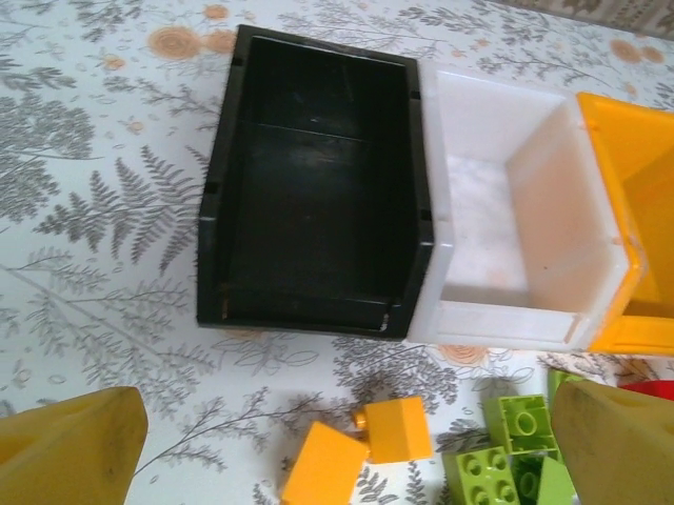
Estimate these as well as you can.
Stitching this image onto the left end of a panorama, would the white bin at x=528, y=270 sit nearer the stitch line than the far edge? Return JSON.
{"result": "yes"}

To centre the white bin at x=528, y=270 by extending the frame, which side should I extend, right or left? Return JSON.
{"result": "right"}

